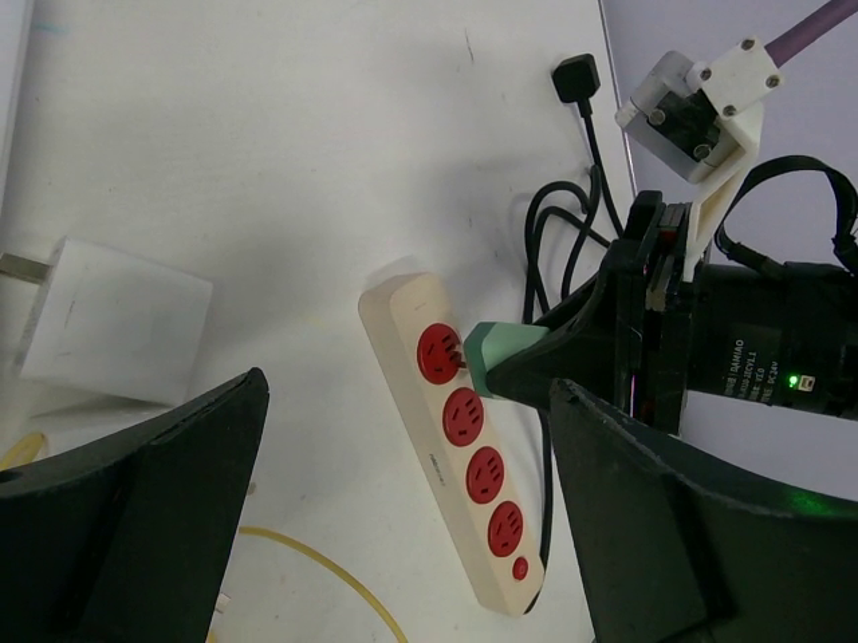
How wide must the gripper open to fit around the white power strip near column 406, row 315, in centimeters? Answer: 5.3 centimeters
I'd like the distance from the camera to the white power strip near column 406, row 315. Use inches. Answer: 11.9 inches
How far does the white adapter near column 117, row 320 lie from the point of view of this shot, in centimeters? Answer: 19.5 centimeters
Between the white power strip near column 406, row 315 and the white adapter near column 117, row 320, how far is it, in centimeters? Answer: 14.9 centimeters
